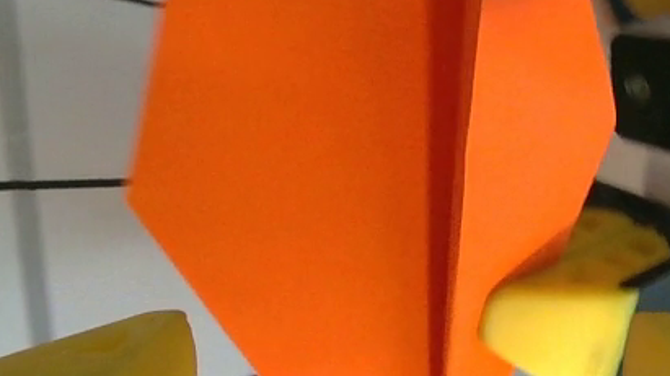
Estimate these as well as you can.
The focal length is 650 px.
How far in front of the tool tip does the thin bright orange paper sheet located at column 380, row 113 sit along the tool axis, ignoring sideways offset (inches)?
3.3 inches or so.
